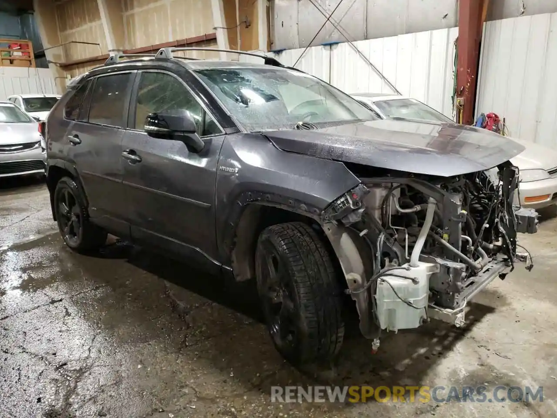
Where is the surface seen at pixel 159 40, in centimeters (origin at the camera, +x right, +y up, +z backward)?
(-360, 509, -1302)

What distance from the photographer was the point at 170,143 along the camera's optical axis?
112 inches

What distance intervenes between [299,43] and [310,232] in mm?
8161

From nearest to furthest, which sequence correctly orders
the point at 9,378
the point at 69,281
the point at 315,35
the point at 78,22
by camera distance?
the point at 9,378
the point at 69,281
the point at 315,35
the point at 78,22

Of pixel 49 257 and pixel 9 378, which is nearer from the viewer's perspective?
pixel 9 378

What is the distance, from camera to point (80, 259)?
4.22 metres

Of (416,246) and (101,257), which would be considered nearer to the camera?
(416,246)

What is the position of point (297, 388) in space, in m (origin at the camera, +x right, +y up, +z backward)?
(0.10, -0.95, -2.28)

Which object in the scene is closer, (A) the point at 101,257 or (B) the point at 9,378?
(B) the point at 9,378

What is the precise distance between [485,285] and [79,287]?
3064mm

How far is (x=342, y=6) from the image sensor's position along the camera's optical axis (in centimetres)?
852

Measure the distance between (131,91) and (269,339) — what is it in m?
2.09

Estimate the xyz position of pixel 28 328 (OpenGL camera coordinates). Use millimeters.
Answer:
(-1727, -823, -2973)

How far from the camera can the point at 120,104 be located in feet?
11.0

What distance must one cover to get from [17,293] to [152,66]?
216 cm

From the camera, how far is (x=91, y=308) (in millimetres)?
3225

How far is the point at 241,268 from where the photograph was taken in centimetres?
265

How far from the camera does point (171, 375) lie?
7.90ft

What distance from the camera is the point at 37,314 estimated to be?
3.16 metres

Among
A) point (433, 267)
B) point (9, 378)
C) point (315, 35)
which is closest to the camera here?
point (433, 267)

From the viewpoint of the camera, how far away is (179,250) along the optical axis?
2.96 meters

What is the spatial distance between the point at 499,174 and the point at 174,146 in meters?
2.07

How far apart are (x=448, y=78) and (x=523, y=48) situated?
1.17 metres
